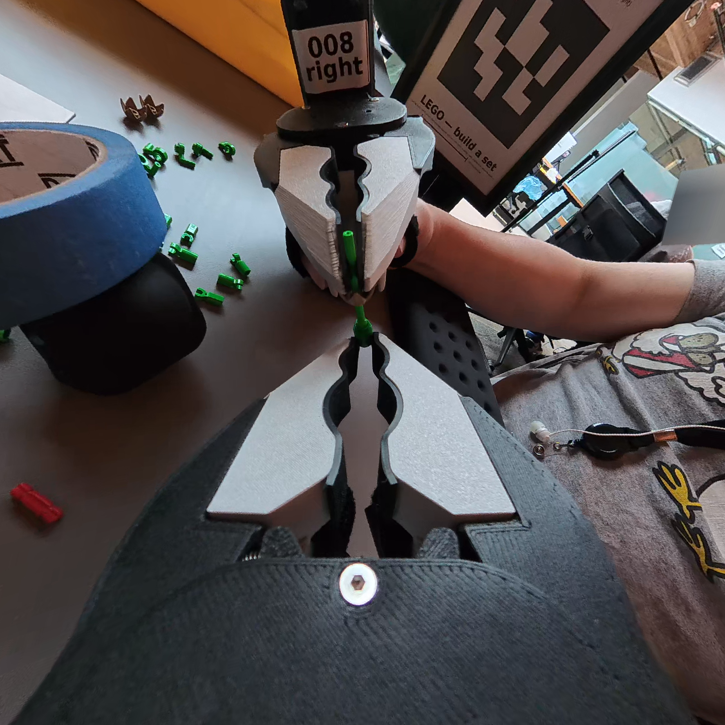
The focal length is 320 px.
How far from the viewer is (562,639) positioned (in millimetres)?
43

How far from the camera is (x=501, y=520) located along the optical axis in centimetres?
6.3

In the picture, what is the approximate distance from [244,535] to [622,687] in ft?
0.198

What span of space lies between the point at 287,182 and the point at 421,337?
14.7cm

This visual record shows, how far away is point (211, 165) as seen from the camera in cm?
23.6

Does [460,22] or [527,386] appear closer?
[527,386]

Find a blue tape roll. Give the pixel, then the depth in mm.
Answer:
[65, 217], 83 mm

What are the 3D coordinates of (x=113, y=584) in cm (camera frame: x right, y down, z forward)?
(-4.2, 3.8, 5.4)

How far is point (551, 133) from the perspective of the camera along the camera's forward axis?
46.2cm

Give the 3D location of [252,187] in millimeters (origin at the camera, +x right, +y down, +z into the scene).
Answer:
(-86, -138, 252)

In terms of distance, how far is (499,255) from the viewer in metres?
0.299

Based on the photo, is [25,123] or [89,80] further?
[89,80]

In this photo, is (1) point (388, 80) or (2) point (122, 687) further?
(1) point (388, 80)

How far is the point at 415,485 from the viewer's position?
6.9 cm

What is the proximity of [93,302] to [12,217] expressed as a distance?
0.096 feet

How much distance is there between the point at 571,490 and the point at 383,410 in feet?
0.781

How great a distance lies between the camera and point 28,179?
129 mm

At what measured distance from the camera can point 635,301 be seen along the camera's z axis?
0.317m
